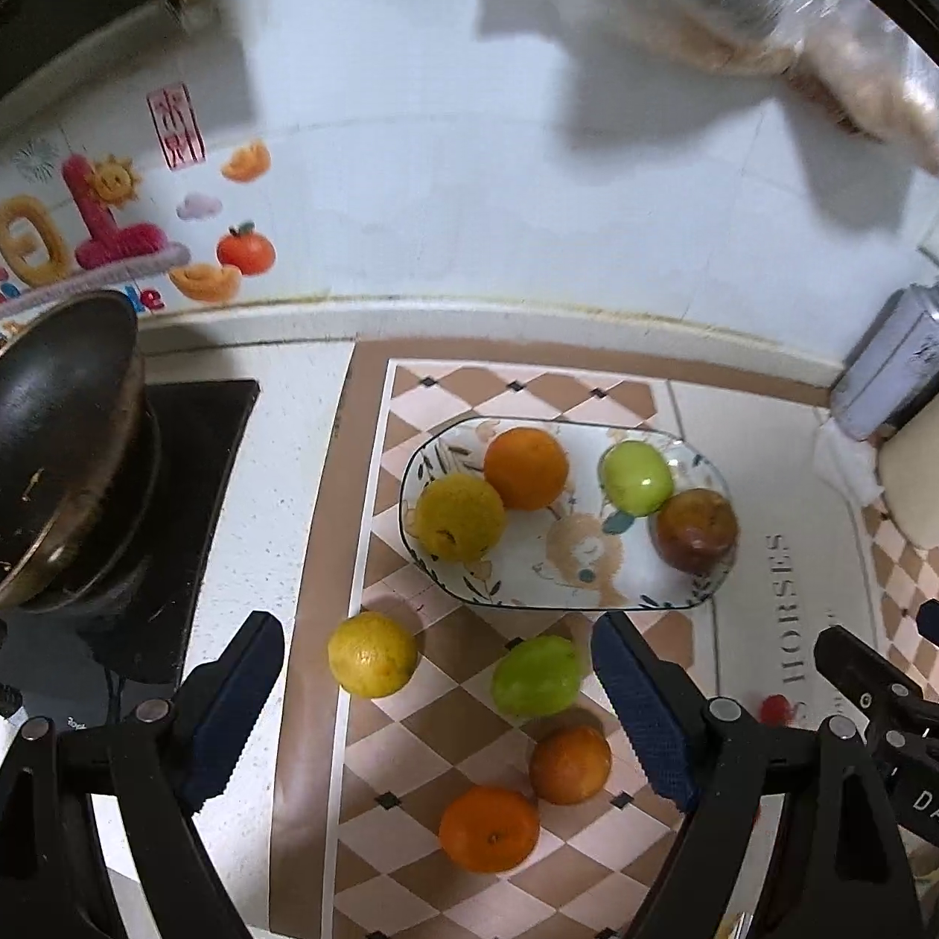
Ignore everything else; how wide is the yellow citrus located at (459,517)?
Around 2.3 inches.
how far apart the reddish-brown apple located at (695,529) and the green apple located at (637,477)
Around 2.3 inches.
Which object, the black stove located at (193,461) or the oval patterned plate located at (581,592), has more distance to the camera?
The black stove.
